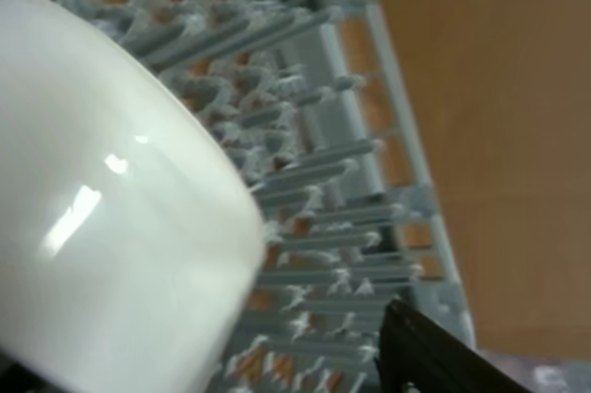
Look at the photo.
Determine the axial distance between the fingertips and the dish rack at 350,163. 11.2 inches.
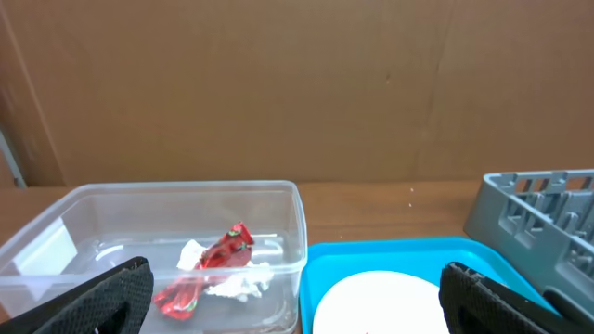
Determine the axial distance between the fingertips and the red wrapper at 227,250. 8.6 inches.
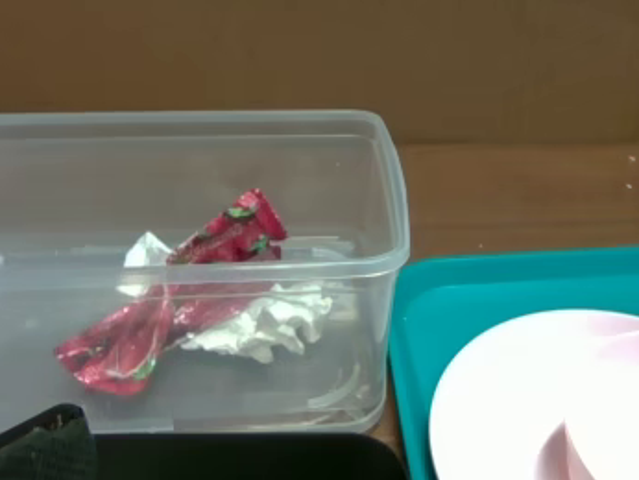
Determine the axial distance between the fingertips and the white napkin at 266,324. 6.0 inches.
